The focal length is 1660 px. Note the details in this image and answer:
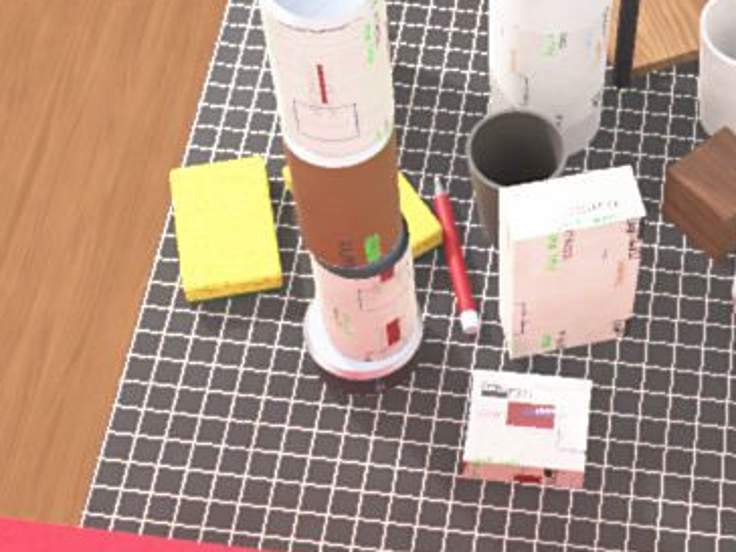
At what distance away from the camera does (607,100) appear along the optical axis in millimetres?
1308

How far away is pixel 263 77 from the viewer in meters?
1.339

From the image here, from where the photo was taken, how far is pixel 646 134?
1.289 meters

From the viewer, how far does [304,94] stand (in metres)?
0.905

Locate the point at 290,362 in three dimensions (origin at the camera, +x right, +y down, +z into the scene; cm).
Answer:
(-5.6, 6.3, 120.6)

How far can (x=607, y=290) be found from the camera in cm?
113.4

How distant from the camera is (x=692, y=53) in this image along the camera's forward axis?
4.315 feet

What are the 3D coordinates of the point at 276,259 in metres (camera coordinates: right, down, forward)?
(-0.067, -0.012, 1.223)

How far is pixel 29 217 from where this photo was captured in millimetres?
2381

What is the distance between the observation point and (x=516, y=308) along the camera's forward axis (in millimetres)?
1132

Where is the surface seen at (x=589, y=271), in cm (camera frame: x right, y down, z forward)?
(14.9, -0.3, 110.7)

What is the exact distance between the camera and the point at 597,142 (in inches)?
50.70
